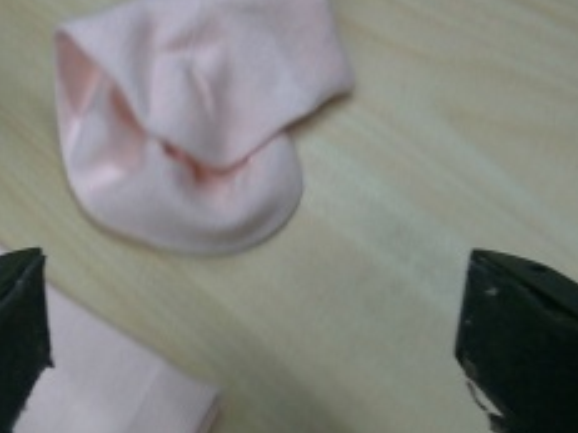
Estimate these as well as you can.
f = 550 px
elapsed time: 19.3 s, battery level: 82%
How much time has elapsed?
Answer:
19.3 s
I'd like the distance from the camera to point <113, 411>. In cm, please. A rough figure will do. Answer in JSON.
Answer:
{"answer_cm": 14}
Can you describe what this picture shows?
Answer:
A slightly blurry view of a folded pale pink piece of fabric on a light wood-grain surface, with another pale pink item at the lower left and dark gripper fingers at both sides.
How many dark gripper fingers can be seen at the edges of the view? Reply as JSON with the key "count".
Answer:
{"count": 2}
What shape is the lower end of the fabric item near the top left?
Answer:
Rounded, like a curved flap
